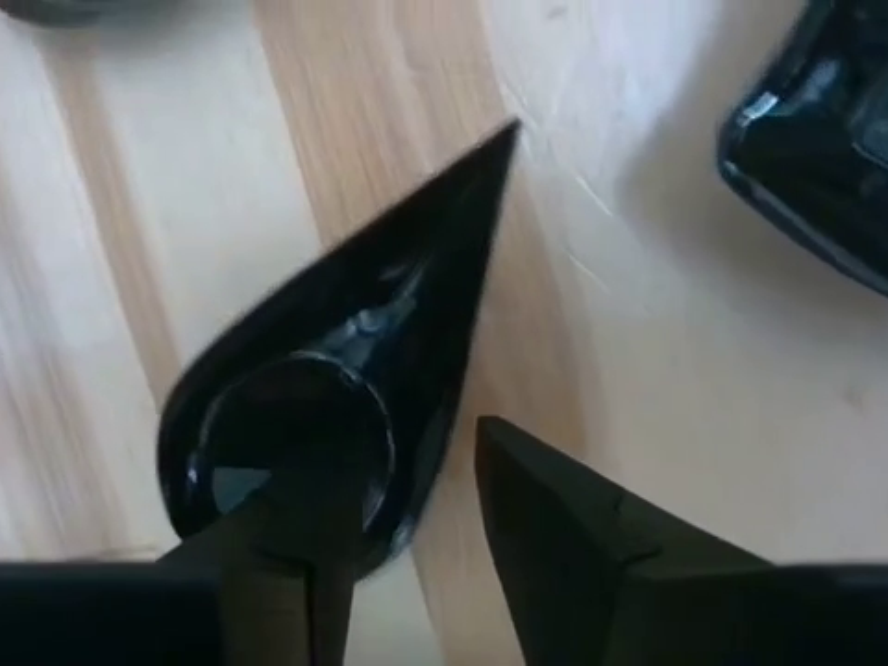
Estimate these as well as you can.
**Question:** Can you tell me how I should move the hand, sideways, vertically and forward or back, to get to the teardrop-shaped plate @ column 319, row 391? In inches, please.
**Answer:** left 0.7; up 0.4; back 0.1

